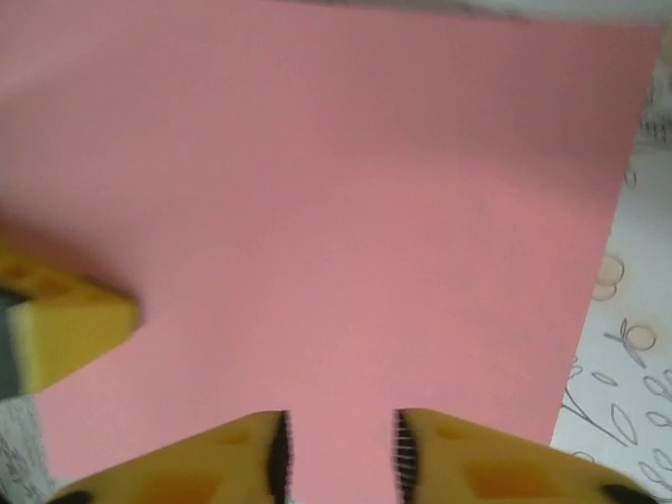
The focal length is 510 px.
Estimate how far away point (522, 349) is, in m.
0.155
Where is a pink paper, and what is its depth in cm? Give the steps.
Location: (352, 207)
Opposite edges: (30, 248), (588, 295)
Span in the image = √((588 − 30)² + (295 − 248)²) = 560 px
Actual span ≈ 18.5 cm
Distance = focal length × actual span / span in the image = 510 × 18.5 / 560 = 16.8 cm
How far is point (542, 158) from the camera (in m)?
0.145
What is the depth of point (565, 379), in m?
0.148
